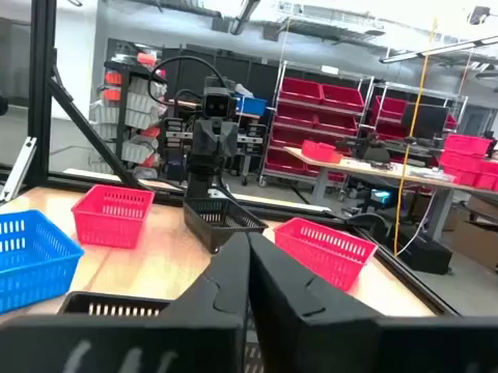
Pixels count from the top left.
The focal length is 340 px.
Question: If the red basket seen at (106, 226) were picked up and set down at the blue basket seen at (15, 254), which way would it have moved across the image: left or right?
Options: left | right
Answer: left

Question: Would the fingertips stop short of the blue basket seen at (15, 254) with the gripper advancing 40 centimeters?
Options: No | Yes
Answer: No

